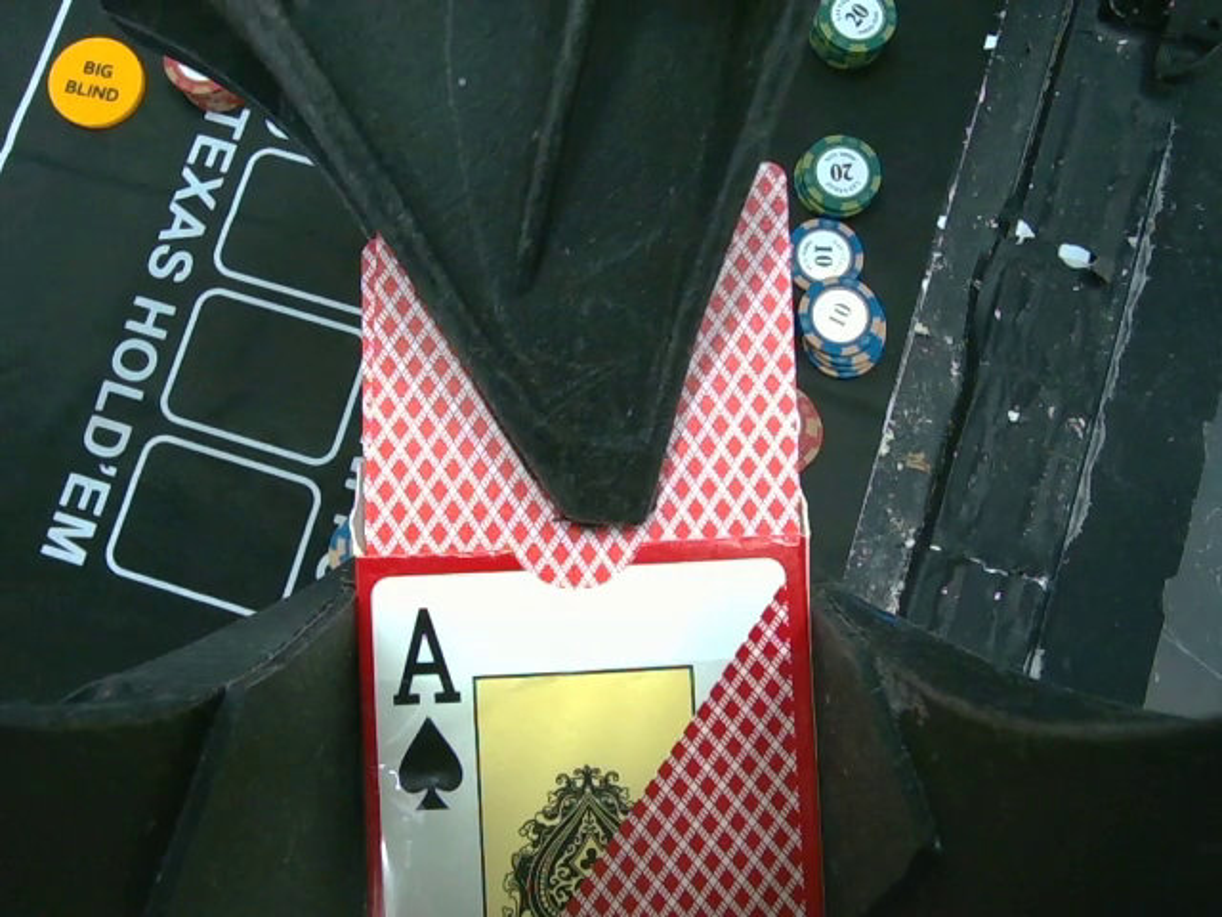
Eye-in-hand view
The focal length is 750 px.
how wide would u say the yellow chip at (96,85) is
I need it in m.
approx. 0.049 metres

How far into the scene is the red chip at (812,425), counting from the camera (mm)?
approx. 359 millimetres

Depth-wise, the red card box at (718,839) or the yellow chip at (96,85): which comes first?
the red card box

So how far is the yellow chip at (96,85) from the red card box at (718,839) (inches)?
approx. 19.2 inches

